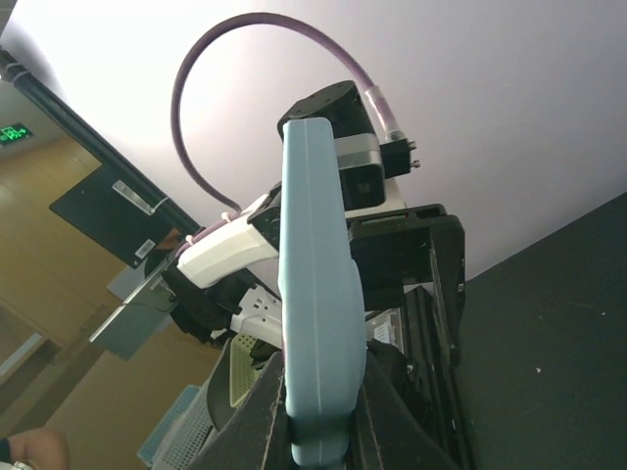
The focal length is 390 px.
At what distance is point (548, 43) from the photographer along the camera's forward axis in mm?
576

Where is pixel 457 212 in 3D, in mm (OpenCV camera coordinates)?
(282, -44, 731)

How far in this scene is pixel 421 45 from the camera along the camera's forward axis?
599mm

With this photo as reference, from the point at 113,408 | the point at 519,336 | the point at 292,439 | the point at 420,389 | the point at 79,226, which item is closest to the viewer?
the point at 292,439

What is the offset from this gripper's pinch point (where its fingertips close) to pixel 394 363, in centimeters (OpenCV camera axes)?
(11.7, 14.6, 44.3)

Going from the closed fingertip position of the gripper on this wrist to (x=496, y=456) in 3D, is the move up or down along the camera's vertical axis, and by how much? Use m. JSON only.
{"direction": "down", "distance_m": 0.243}

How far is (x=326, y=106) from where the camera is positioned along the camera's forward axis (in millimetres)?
281

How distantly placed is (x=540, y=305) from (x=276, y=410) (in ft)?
2.094

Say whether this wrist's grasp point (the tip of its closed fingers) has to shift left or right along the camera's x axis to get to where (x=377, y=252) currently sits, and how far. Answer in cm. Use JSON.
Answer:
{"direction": "right", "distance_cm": 4.2}

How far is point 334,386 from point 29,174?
4263mm

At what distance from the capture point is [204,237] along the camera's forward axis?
481 mm

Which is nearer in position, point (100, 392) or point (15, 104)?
point (100, 392)

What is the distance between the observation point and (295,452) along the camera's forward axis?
0.074 meters

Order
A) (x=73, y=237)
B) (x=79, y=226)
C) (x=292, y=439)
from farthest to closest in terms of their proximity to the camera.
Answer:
(x=73, y=237)
(x=79, y=226)
(x=292, y=439)

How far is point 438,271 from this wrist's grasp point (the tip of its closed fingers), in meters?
0.143

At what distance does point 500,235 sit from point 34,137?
415.0 cm

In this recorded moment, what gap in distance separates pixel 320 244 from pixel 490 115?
2.200ft

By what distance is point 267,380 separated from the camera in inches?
3.07

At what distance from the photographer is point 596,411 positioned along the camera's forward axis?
1.418 feet

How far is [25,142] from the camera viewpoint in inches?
136.95

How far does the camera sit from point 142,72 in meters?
0.689

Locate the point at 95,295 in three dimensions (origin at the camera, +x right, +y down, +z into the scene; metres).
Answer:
(-1.946, 0.537, 3.461)

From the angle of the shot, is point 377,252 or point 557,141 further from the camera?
point 557,141

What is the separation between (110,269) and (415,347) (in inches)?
138.90

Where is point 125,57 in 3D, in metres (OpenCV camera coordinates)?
(-0.327, -0.319, 0.677)

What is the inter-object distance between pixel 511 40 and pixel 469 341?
0.481m

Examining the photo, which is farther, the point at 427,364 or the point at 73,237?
the point at 73,237
